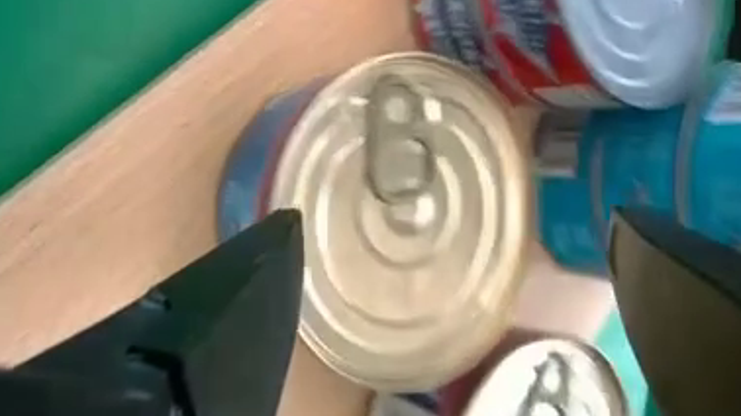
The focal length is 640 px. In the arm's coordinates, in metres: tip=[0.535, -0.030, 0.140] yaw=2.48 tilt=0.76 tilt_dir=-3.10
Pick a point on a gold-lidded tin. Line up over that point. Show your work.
Gold-lidded tin: at (400, 210)
Where the gripper would land: (185, 223)
Error right in the picture ≈ 0.033 m
Error up in the picture ≈ 0.004 m
Picture right, in the arm's axes = (cos(yaw), sin(yaw)) = (cos(2.48), sin(2.48)) = (-0.789, 0.614)
Picture up, in the arm's axes = (-sin(yaw), cos(yaw)) = (-0.614, -0.789)
Move = error right × picture right + error up × picture up = 0.033 × (-0.789, 0.614) + 0.004 × (-0.614, -0.789) = (-0.028, 0.017) m
New position = tip + move = (0.535, -0.030) + (-0.028, 0.017) = (0.507, -0.013) m
Length of the move = √((-0.028)² + 0.017²) = 0.033 m
Lined up before the move (within 0.02 m)? 0.033 ≥ 0.02, so no
